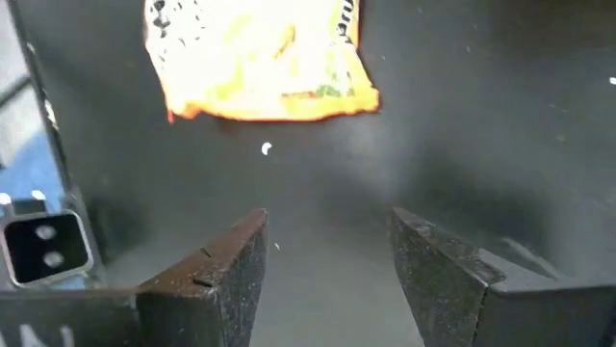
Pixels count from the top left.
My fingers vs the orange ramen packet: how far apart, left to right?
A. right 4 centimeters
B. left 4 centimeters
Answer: B.
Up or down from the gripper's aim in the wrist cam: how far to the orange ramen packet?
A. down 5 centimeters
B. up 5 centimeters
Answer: B.
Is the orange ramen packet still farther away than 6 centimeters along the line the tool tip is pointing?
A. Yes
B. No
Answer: A.
